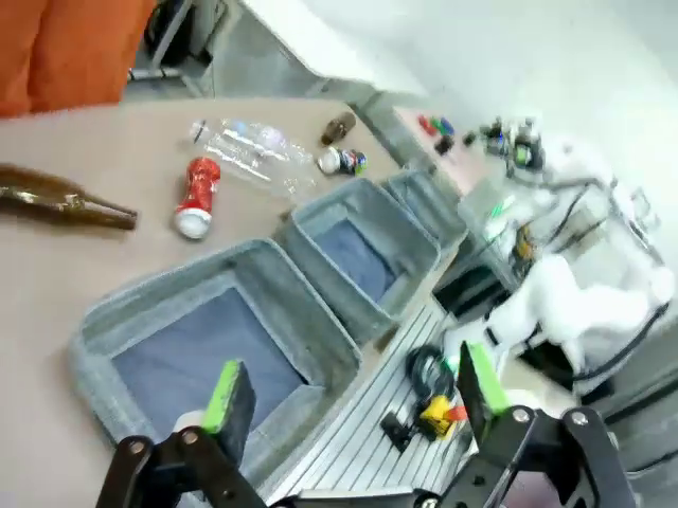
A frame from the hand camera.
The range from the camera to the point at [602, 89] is 7.8 feet.
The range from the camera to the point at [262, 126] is 2.5 feet.
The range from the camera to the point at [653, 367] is 8.1 feet.
